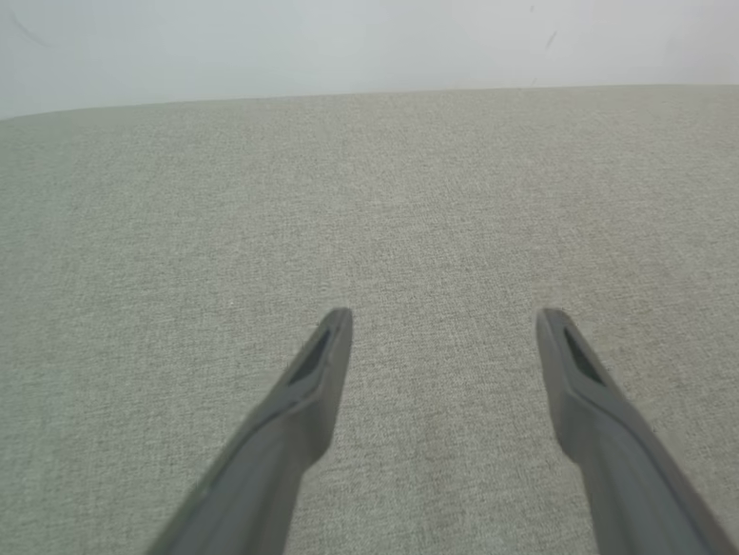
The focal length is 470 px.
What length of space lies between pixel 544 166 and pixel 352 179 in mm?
128

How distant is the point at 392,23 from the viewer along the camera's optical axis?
0.52 m

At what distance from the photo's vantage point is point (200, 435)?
0.619 ft

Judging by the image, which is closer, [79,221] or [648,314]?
[648,314]

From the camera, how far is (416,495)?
0.17 m

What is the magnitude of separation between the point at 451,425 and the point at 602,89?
1.275 ft

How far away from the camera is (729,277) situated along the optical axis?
22.8cm

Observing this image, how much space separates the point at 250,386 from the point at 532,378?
118 millimetres

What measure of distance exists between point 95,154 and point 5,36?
0.29 meters

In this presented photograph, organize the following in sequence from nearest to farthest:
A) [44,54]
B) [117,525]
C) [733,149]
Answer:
[117,525] < [733,149] < [44,54]

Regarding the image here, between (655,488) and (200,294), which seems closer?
(655,488)

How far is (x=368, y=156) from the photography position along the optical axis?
0.31 metres

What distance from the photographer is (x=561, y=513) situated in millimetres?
163

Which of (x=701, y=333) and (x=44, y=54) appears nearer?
(x=701, y=333)

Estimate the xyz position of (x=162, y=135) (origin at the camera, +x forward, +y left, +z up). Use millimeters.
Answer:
(350, 146, 101)

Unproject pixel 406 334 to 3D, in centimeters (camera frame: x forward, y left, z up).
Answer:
(21.1, -1.7, -2.6)

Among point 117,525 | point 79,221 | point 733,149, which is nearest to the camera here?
point 117,525

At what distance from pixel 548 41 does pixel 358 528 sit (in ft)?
1.93

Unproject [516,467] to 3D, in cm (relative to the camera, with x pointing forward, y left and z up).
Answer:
(17.3, -5.6, -7.4)

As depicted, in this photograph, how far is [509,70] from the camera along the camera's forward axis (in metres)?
0.57

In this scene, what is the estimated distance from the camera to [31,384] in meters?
0.21

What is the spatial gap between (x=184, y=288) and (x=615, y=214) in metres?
0.24

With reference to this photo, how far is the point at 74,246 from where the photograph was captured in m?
0.27
